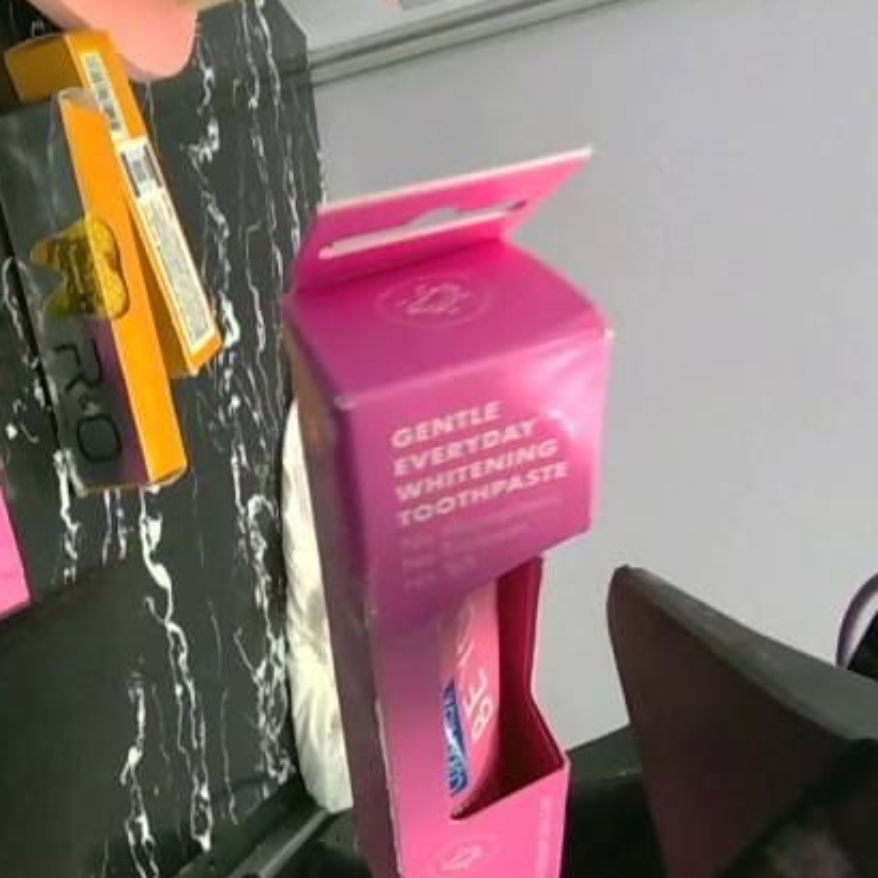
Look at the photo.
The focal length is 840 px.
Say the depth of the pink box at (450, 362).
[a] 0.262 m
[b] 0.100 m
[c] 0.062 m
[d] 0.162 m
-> b
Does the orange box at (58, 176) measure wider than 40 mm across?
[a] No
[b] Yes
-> b
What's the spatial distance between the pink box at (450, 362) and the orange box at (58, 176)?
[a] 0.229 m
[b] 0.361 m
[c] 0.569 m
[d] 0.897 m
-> b
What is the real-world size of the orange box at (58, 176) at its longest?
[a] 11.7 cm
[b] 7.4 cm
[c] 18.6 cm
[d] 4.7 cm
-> c
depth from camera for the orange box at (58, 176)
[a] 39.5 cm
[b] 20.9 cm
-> a
